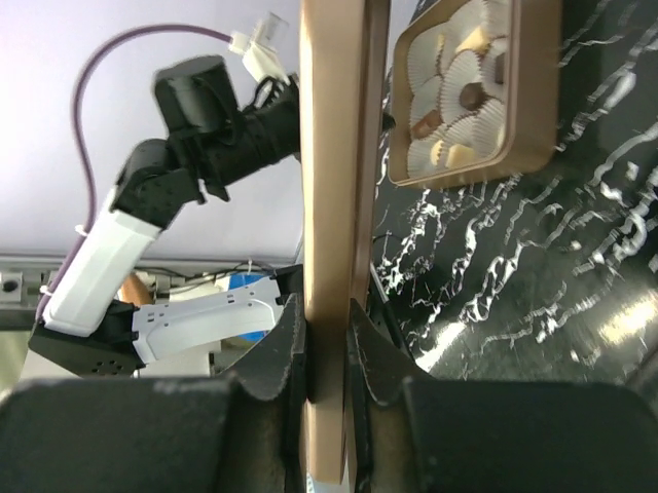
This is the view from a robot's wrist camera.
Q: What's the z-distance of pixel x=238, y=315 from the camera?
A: 531 mm.
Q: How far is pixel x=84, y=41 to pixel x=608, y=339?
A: 700 mm.
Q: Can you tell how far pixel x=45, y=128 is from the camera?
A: 617 mm.
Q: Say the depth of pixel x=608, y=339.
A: 302 mm.
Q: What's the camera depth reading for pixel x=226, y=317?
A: 526 mm.
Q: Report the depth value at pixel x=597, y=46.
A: 319 mm.
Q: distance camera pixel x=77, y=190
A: 703 mm.
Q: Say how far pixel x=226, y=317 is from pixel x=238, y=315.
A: 15 mm.
